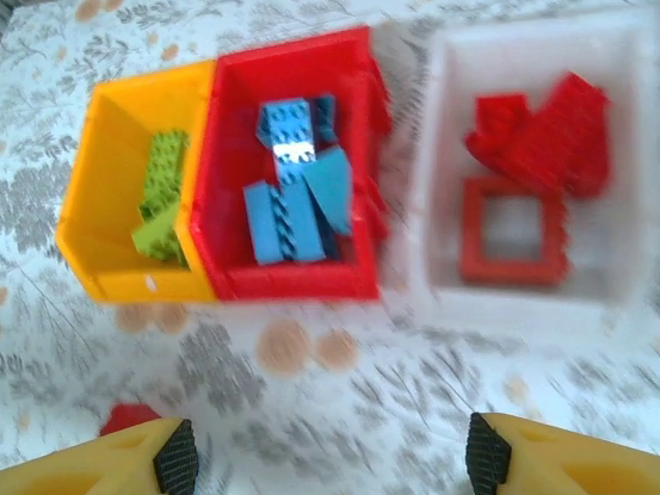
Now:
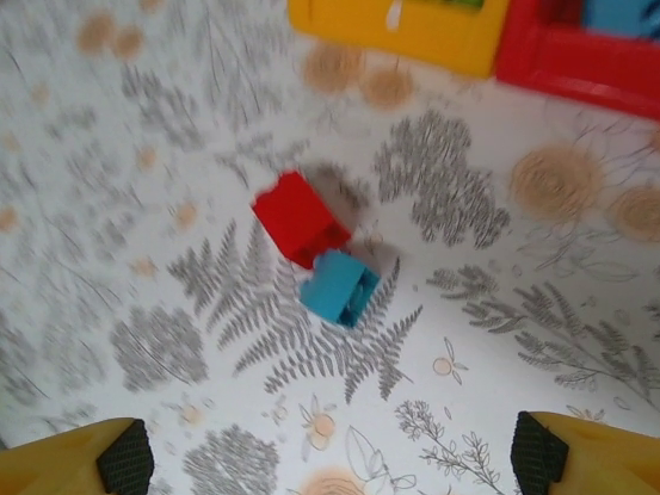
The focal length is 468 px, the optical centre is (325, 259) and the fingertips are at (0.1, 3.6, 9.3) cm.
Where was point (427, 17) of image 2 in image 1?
[168, 279]
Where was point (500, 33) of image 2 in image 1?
[207, 281]
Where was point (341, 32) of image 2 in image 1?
[126, 297]
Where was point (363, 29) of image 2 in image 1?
[137, 293]
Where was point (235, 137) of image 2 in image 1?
[83, 384]
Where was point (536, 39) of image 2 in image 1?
[226, 279]
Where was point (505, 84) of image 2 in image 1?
[228, 304]
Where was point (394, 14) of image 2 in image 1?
[150, 282]
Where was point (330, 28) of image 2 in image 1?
[118, 296]
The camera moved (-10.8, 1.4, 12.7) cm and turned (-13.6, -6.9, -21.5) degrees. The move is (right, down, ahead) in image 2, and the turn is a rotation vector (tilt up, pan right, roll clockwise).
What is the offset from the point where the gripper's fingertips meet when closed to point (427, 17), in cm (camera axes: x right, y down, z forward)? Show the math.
In image 1: (168, 279)
Lens distortion: small
Corrected for the turn = (168, 279) rotated by (13.6, 6.9, 21.5) degrees = (248, 121)
Parallax in x = 248 - 427 = -179 px
Pixels from centre = 248 - 325 = -77 px
Depth = (focal length * move right - pixels from centre * move ahead) / parallax = (468 * (-10.8) - (-77) * 12.7) / (-179) = (-5054.4 - (-977.9)) / (-179) = -4076.5 / (-179) = 22.8 cm
Right of the camera ≈ 5.0 cm
Down from the camera ≈ -12.0 cm
From the fingertips = (right, down, depth) - fingertips = (5.0, -12.0, 22.8) - (0.1, 3.6, 9.3) = (4.9, -15.6, 13.5) cm
Would the fingertips close on that exact spot? no
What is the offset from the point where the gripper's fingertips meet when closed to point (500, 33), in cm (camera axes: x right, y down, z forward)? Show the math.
In image 1: (207, 281)
Lens distortion: small
Corrected for the turn = (207, 281) rotated by (13.6, 6.9, 21.5) degrees = (283, 137)
Parallax in x = 283 - 500 = -217 px
Pixels from centre = 283 - 325 = -42 px
Depth = (focal length * move right - pixels from centre * move ahead) / parallax = (468 * (-10.8) - (-42) * 12.7) / (-217) = (-5054.4 - (-533.4)) / (-217) = -4521 / (-217) = 20.8 cm
Right of the camera ≈ 7.9 cm
Down from the camera ≈ -10.2 cm
From the fingertips = (right, down, depth) - fingertips = (7.9, -10.2, 20.8) - (0.1, 3.6, 9.3) = (7.8, -13.8, 11.5) cm
Would the fingertips close on that exact spot? no
